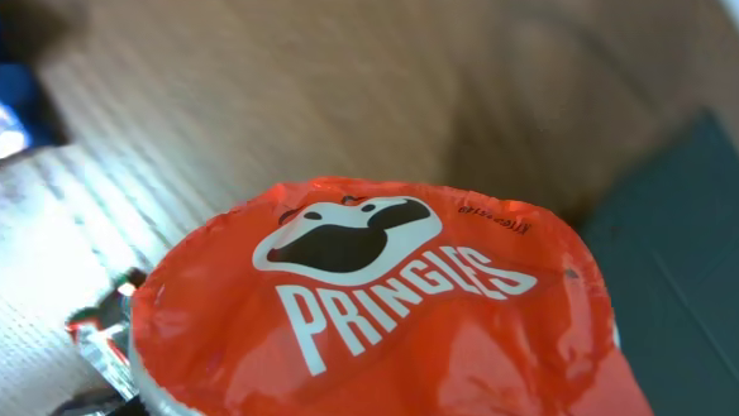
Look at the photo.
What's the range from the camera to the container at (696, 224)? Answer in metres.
0.243m.
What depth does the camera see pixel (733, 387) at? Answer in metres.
0.258m.
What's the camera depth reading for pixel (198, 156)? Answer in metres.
0.208m.
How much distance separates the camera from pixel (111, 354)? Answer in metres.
0.198m.
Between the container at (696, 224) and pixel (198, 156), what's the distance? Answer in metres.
0.288m.
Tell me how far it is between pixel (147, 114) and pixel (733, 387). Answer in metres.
0.383m.
